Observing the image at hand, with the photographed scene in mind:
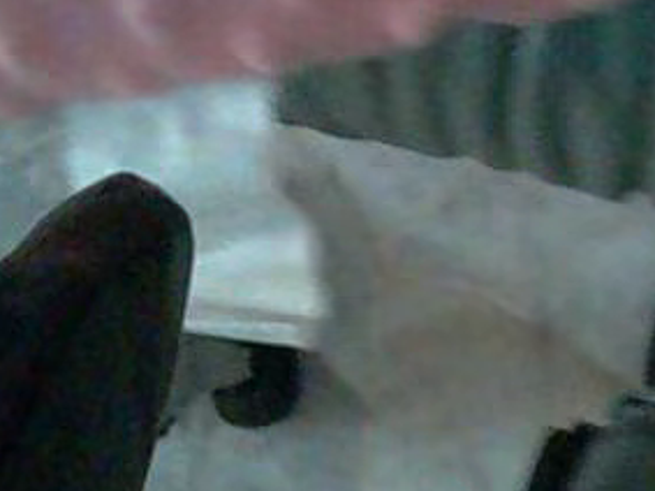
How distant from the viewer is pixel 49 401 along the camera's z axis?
2.69 inches

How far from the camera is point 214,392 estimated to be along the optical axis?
697mm

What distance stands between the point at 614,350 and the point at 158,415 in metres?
0.571

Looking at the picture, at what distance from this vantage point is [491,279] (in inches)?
25.58

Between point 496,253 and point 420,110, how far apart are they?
1.494ft

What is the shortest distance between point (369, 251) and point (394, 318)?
0.170 feet

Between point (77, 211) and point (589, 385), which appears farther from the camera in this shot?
point (589, 385)

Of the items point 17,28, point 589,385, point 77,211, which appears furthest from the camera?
point 589,385

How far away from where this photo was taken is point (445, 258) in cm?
66.0

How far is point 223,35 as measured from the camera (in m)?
0.123

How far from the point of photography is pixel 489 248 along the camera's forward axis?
647 mm

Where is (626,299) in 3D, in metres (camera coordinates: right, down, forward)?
(0.201, 0.037, 0.617)

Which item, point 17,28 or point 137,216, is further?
point 17,28

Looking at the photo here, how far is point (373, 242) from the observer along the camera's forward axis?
67.9cm

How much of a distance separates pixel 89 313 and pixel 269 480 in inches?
27.19

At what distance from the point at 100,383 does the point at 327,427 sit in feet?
2.139

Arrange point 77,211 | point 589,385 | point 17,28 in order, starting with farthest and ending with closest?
point 589,385 → point 17,28 → point 77,211

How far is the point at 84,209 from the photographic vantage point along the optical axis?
0.299ft

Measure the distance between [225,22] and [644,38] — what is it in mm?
84

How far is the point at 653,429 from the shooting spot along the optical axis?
29.7 centimetres

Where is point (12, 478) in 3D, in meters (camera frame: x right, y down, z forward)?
(-0.020, 0.015, 0.064)

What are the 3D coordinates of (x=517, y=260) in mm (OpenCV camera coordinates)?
(132, 10, 641)
